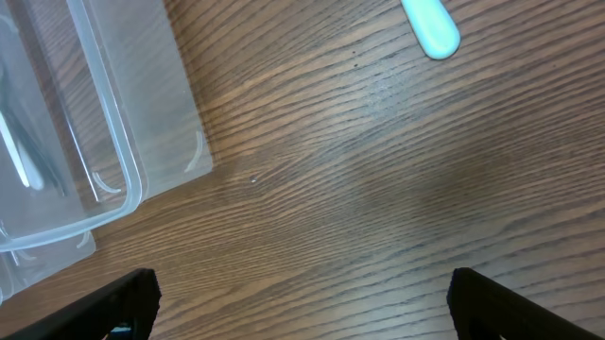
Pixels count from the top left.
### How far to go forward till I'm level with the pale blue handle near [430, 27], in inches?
Approximately 6 inches.

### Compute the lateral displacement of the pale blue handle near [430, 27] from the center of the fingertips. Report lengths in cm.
Roughly 8 centimetres right.

